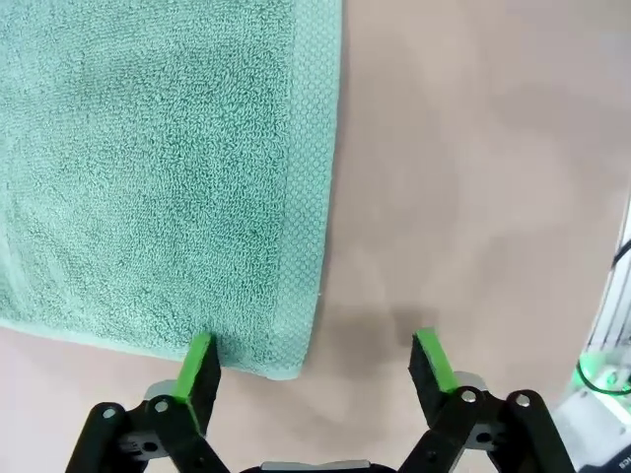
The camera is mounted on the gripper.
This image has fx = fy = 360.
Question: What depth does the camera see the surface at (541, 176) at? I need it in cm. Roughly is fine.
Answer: 13cm

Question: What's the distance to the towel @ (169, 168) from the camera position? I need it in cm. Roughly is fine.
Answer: 13cm

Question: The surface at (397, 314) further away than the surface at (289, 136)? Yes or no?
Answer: yes

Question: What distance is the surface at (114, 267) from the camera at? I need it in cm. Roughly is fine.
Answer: 14cm

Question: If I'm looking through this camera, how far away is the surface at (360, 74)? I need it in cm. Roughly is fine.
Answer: 12cm

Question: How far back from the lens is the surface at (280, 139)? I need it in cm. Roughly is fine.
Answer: 12cm

